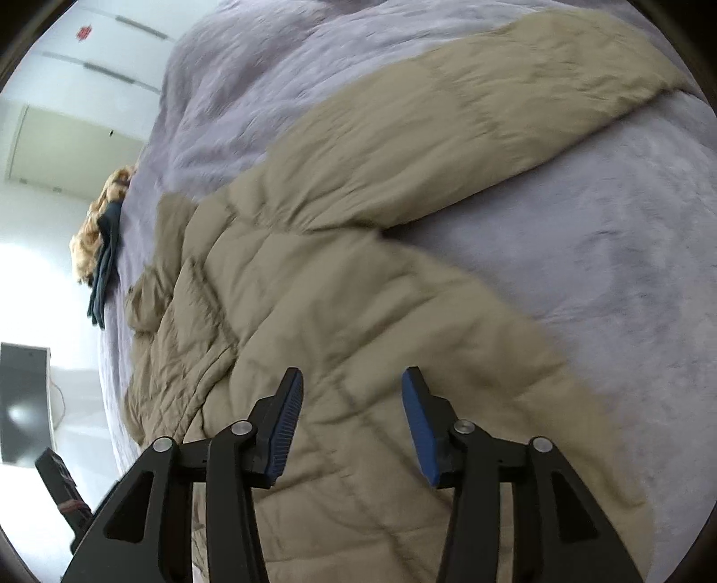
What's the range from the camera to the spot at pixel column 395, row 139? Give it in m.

Roughly 0.153 m.

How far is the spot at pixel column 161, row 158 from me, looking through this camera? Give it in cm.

Maybe 54.8 cm.

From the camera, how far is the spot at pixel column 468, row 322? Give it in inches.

Its depth is about 4.5 in.

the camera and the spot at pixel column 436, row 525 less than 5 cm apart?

No.

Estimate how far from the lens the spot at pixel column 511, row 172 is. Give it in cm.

It's roughly 13.0 cm from the lens.

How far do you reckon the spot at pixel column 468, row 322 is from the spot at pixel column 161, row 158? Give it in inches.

Close to 32.9 in.

